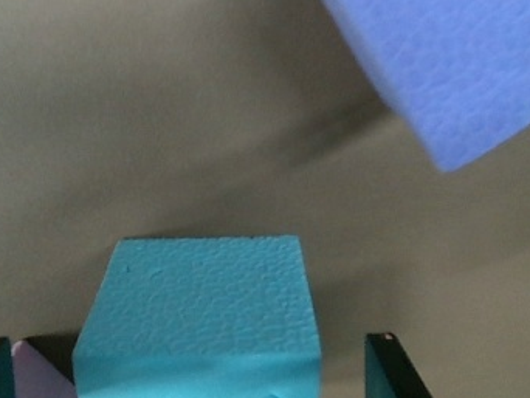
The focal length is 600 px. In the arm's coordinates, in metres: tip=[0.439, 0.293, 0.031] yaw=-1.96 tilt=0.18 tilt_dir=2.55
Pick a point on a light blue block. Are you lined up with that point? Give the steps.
Light blue block: pixel (197, 353)
Spot straight below the gripper: (190, 342)
Offset right in the picture: about 0.005 m
Offset up in the picture: about 0.015 m
Picture right, in the arm's axes = (cos(yaw), sin(yaw)) = (cos(-1.96), sin(-1.96)) = (-0.379, -0.925)
Picture up, in the arm's axes = (-sin(yaw), cos(yaw)) = (0.925, -0.379)
Move = offset right * picture right + offset up * picture up = 0.005 * (-0.379, -0.925) + 0.015 * (0.925, -0.379) = (0.012, -0.010) m
New position = tip + move = (0.439, 0.293) + (0.012, -0.010) = (0.451, 0.283) m
Distance to move = sqrt(0.012^2 + (-0.010)^2) = 0.016 m
Lined up (within 0.02 m)? 0.016 < 0.02, so yes
